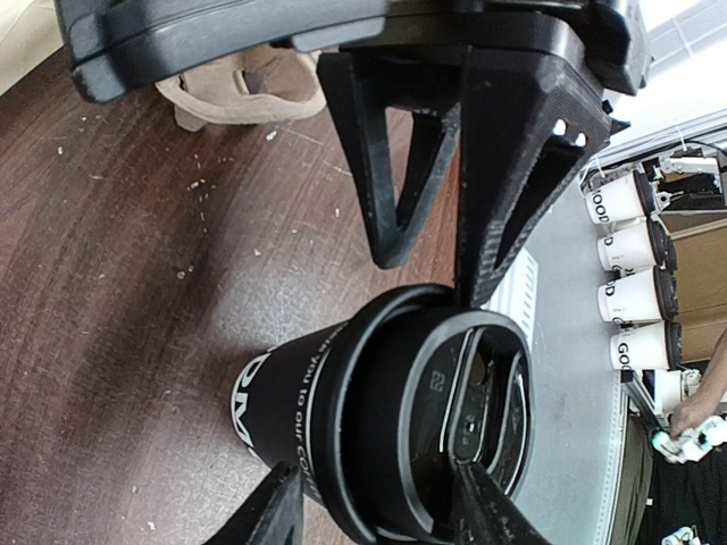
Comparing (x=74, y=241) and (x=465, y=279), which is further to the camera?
(x=74, y=241)

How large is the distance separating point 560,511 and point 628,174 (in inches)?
21.72

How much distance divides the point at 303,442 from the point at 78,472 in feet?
0.38

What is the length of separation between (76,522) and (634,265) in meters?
0.75

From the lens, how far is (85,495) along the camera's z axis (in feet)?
0.38

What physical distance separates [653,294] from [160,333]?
605mm

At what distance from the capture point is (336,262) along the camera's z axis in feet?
0.76

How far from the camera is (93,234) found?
0.14 m

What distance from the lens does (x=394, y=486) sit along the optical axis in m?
0.08

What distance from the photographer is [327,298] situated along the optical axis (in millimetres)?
223

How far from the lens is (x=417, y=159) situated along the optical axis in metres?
0.14

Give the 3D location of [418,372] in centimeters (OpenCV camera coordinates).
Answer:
(1.0, 2.0, 8.6)

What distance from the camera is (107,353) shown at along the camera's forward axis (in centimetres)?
13.9

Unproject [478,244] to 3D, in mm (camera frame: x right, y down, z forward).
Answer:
(29, -11, 102)

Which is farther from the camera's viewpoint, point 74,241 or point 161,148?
point 161,148

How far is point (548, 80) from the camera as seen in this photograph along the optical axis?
0.07 metres

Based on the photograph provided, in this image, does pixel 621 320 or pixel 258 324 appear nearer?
pixel 258 324

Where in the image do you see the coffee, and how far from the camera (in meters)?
[375, 420], 0.085 meters
